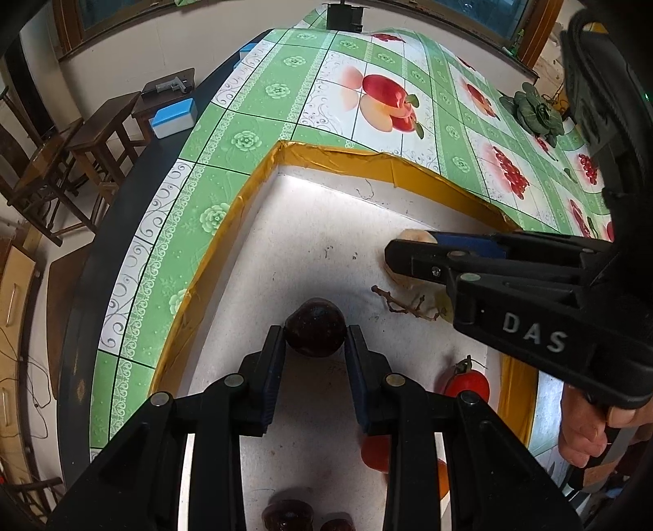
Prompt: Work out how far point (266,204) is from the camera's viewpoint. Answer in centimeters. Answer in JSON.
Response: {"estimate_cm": 15.7}

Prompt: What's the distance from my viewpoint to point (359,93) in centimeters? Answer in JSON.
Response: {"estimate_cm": 19.9}

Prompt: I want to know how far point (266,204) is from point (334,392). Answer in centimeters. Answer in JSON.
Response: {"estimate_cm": 12.1}

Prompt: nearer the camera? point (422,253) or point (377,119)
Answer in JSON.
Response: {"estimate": "point (422,253)"}

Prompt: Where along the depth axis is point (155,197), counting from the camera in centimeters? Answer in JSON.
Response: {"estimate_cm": 13.3}

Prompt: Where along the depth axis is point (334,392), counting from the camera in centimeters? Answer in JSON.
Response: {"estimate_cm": 12.3}

